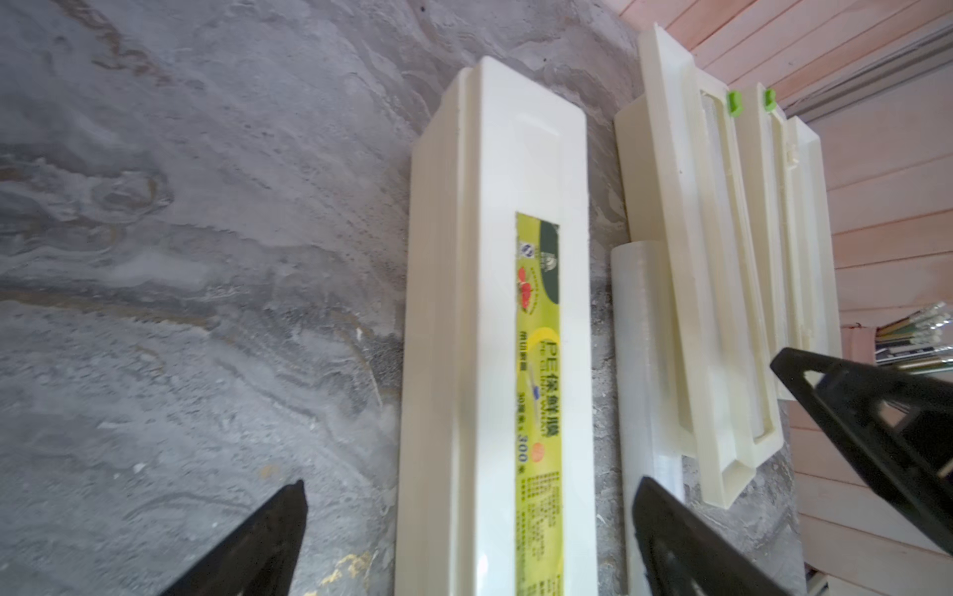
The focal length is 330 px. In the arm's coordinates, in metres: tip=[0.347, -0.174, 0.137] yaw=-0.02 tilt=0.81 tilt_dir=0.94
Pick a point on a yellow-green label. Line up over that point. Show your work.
Yellow-green label: pixel (537, 234)
Going straight down, the gripper lands at: (361, 427)
Gap right in the picture ~ 0.056 m
Gap up in the picture ~ 0.093 m
Picture right, in the arm's axes = (cos(yaw), sin(yaw)) = (cos(-0.02), sin(-0.02)) = (1.000, -0.020)
Picture up, in the arm's axes = (-sin(yaw), cos(yaw)) = (0.020, 1.000)
Move = gap right * picture right + gap up * picture up = 0.056 * (1.000, -0.020) + 0.093 * (0.020, 1.000) = (0.058, 0.092) m
New position = tip + move = (0.347, -0.174) + (0.058, 0.092) = (0.405, -0.082) m
Distance to move = sqrt(0.058**2 + 0.092**2) = 0.109 m
Lined up to begin with (within 0.02 m)? 0.109 >= 0.02, so no
